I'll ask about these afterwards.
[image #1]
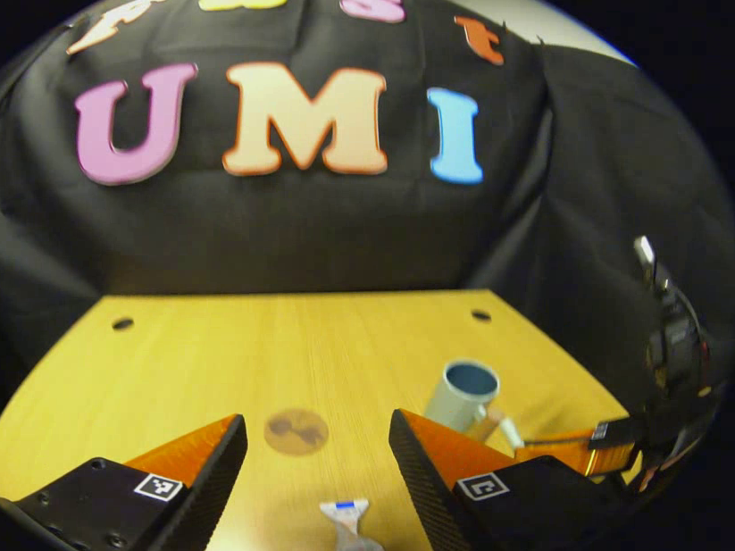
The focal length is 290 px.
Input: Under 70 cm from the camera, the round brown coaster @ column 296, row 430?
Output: Yes
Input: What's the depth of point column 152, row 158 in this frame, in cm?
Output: Looks like 40.0 cm.
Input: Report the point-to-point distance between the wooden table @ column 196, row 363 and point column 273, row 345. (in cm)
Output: Around 14.1 cm, point to point.
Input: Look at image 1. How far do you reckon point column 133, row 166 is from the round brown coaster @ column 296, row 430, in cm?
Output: Roughly 61.3 cm in a straight line.
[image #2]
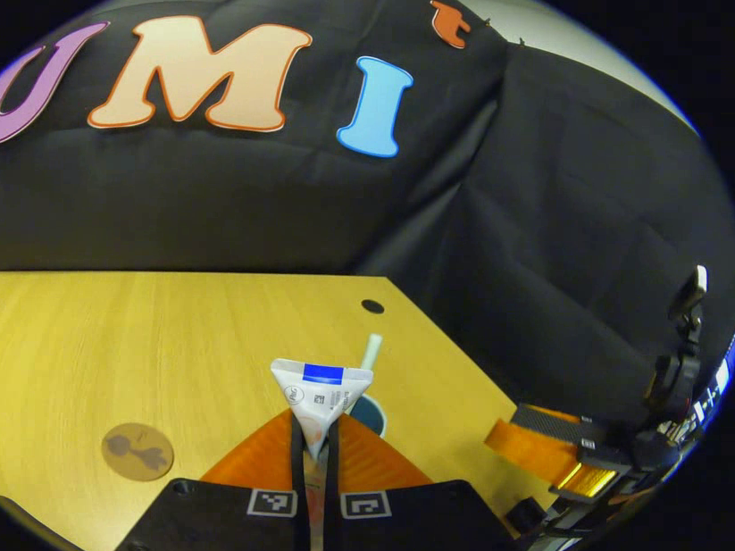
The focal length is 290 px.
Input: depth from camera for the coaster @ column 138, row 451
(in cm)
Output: The camera is 16.2 cm from the coaster @ column 138, row 451.
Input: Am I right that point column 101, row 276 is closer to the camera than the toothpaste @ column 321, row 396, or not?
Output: No
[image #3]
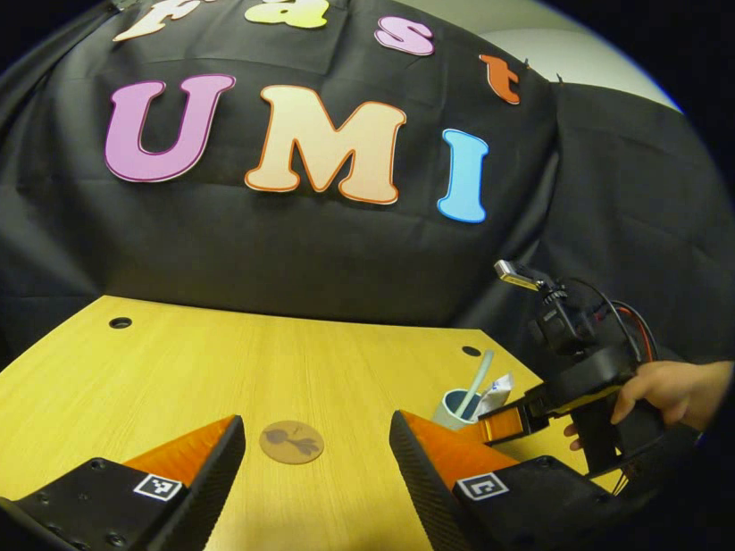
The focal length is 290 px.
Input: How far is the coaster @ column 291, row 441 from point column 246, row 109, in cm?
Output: I get 68.3 cm.
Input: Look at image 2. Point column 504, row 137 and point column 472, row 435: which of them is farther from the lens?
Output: I'd go with point column 504, row 137.
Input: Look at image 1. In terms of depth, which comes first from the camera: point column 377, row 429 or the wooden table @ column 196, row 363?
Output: Point column 377, row 429 is nearer the lens.
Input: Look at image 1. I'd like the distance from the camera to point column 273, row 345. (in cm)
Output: 46.2 cm or so.
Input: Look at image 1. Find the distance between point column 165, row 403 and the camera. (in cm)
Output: Looks like 27.7 cm.
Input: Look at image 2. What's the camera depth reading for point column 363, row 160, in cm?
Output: It's 57.7 cm away.
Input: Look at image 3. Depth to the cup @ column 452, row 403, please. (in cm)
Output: Approximately 35.1 cm.
